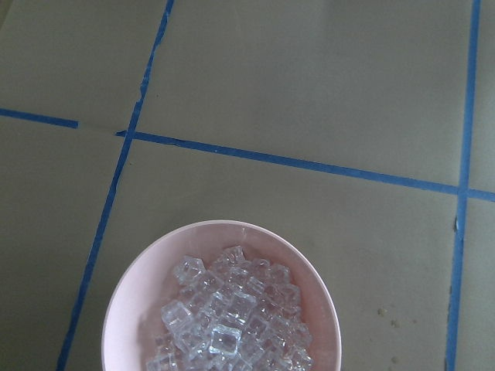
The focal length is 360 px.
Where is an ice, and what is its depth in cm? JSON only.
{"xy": [226, 338], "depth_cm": 32.9}
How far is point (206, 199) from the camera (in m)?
0.43
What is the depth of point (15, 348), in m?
0.41
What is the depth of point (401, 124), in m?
0.43
